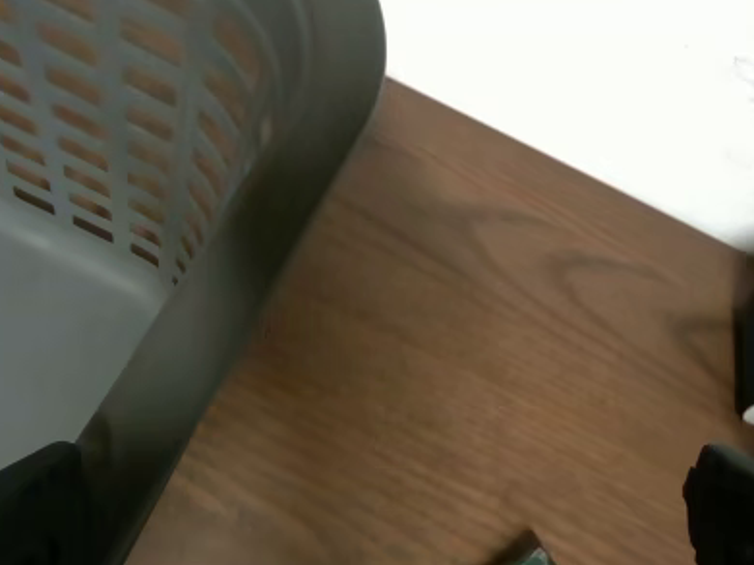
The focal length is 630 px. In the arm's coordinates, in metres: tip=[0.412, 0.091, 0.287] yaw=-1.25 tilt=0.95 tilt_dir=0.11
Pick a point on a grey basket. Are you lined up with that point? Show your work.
Grey basket: pixel (41, 72)
Going straight down, the gripper lands at: (223, 546)
Gap right in the image: about -0.105 m
Gap up in the image: about 0.169 m
Image right, in the arm's axes = (cos(yaw), sin(yaw)) = (cos(-1.25), sin(-1.25)) = (0.315, -0.949)
Image up, in the arm's axes = (-sin(yaw), cos(yaw)) = (0.949, 0.315)
Move = gap right * image right + gap up * image up = -0.105 * (0.315, -0.949) + 0.169 * (0.949, 0.315) = (0.127, 0.153) m
New position = tip + move = (0.412, 0.091) + (0.127, 0.153) = (0.539, 0.244) m
Length of the move = sqrt(0.127^2 + 0.153^2) = 0.199 m
Lined up (within 0.02 m)? 0.199 >= 0.02, so no
